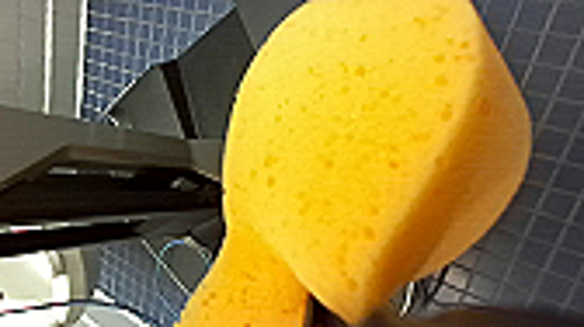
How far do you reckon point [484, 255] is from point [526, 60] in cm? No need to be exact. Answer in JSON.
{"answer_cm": 39}
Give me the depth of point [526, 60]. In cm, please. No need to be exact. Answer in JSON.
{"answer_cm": 55}
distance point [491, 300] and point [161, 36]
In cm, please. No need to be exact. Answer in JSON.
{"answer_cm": 107}
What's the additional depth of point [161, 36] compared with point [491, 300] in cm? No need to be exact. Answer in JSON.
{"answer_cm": 26}
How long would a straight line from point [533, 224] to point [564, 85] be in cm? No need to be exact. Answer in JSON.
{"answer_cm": 26}
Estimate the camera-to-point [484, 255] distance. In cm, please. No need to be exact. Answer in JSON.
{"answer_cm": 63}
